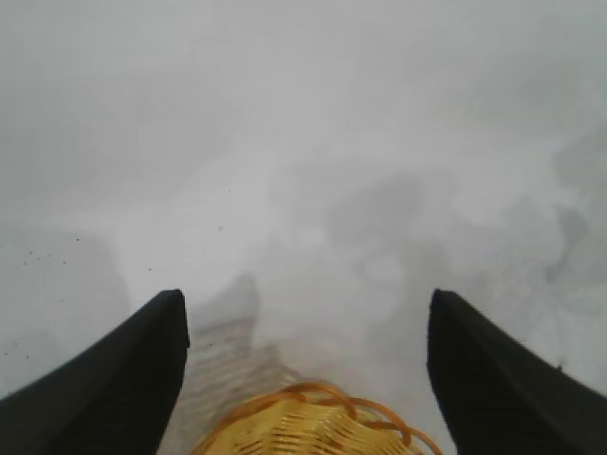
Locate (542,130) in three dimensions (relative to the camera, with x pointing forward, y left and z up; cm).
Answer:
(36.6, -17.3, 6.3)

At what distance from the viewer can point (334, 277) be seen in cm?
28.9

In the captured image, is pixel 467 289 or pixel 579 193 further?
pixel 579 193

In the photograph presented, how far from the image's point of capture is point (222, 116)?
0.923 feet

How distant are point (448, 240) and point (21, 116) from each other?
0.253 meters

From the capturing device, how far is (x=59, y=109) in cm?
24.8

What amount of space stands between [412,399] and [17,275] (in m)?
0.218

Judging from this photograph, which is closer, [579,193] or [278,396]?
[278,396]

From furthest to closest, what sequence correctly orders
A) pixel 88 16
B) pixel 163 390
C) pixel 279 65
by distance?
pixel 279 65 > pixel 88 16 > pixel 163 390

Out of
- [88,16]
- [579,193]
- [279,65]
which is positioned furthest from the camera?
[579,193]

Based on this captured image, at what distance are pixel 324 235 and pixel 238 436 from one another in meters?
0.117

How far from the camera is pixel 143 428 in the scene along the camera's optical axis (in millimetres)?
87

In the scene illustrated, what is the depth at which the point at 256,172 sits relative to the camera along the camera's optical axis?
11.13 inches

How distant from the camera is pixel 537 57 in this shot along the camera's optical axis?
1.259 feet

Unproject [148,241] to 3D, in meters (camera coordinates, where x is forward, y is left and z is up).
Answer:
(0.253, 0.083, -0.014)

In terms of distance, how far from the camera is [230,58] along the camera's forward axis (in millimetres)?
290

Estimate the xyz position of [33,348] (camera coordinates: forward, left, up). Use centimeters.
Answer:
(22.5, 12.6, -6.1)

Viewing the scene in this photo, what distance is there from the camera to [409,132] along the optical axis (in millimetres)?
328

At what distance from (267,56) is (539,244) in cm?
22.0

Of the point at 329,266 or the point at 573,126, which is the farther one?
the point at 573,126

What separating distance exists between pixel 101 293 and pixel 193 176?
0.076 metres

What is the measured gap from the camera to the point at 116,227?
0.249 m

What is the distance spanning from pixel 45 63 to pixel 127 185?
7.3cm
